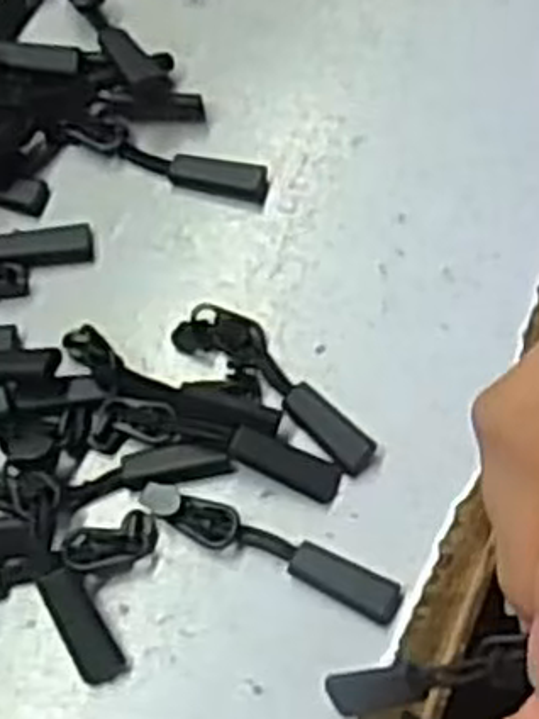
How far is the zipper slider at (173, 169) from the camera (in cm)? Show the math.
Opposite edges: (61, 130), (269, 190)
Real span ≈ 5.5 cm
Span in pixels = √((269 - 61)² + (190 - 130)²) = 216 px
Focal length ≈ 1160 px
Distance = focal length × real span / span in pixels = 1160 × 5.5 / 216 = 29.5 cm
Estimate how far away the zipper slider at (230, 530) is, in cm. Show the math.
Opposite edges: (140, 492), (398, 607)
Real span ≈ 6.1 cm
Span in pixels = √((398 - 140)² + (607 - 492)²) = 282 px
Distance = focal length × real span / span in pixels = 1160 × 6.1 / 282 = 25.1 cm
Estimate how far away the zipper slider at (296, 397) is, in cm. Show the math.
Opposite edges: (188, 315), (376, 452)
Real span ≈ 5.4 cm
Span in pixels = √((376 - 188)² + (452 - 315)²) = 233 px
Distance = focal length × real span / span in pixels = 1160 × 5.4 / 233 = 26.9 cm
